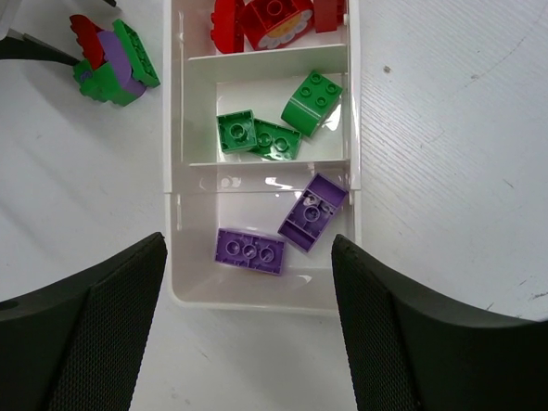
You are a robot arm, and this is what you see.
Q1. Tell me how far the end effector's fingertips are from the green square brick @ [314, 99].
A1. 0.198m

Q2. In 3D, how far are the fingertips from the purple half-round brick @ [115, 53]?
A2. 0.293m

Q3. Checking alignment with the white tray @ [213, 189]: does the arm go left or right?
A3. left

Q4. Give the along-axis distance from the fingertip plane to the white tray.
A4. 0.147m

